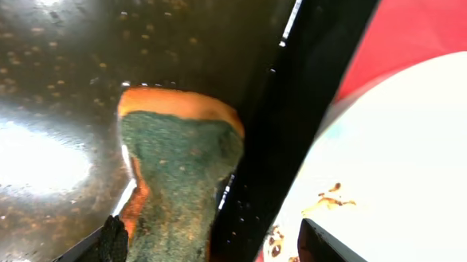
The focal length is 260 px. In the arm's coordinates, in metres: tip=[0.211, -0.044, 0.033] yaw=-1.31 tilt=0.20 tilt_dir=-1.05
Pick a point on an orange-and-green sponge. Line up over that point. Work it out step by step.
Orange-and-green sponge: pixel (180, 173)
Spot straight below the gripper: (203, 207)
Gap right in the image ~ -0.009 m
Gap up in the image ~ 0.018 m
Image right, in the arm's axes = (cos(yaw), sin(yaw)) = (cos(-1.31), sin(-1.31)) = (0.258, -0.966)
Image up, in the arm's axes = (-sin(yaw), cos(yaw)) = (0.966, 0.258)
Move = gap right * image right + gap up * image up = -0.009 * (0.258, -0.966) + 0.018 * (0.966, 0.258) = (0.015, 0.013) m
Target = tip + move = (0.211, -0.044) + (0.015, 0.013) = (0.226, -0.031) m
Length of the move = sqrt(0.015**2 + 0.013**2) = 0.01985 m
Already lined up (within 0.02 m)? 0.01985 < 0.02, so yes
